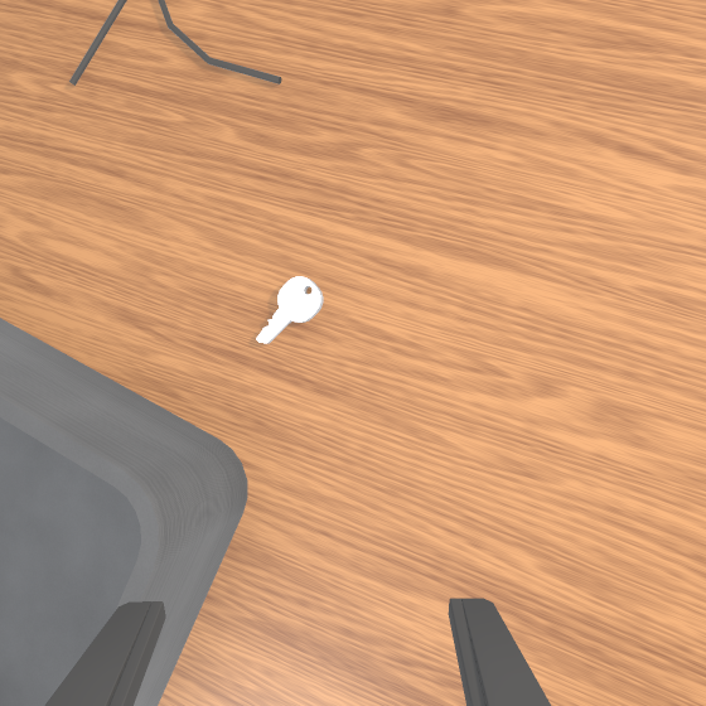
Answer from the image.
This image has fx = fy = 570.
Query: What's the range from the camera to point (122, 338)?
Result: 29.7 cm
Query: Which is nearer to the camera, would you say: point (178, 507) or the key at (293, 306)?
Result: point (178, 507)
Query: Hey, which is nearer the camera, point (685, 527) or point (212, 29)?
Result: point (685, 527)
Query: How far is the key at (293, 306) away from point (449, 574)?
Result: 14.1 cm
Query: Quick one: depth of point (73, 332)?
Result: 30.4 cm
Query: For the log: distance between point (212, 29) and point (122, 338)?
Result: 16.2 cm
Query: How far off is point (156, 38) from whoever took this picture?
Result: 29.2 cm
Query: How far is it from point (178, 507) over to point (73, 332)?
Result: 13.7 cm
